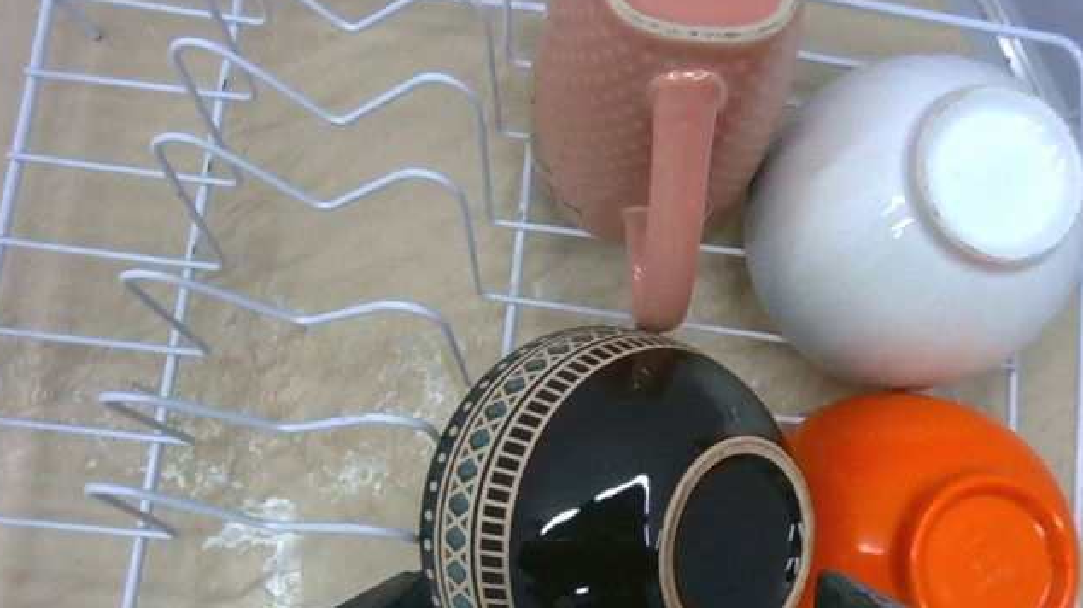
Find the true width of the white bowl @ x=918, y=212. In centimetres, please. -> 10.3 centimetres
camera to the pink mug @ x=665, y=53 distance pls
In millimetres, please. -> 171 millimetres
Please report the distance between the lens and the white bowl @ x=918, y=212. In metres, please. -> 0.212 metres
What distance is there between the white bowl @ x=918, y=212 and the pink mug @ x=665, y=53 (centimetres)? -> 8.9 centimetres
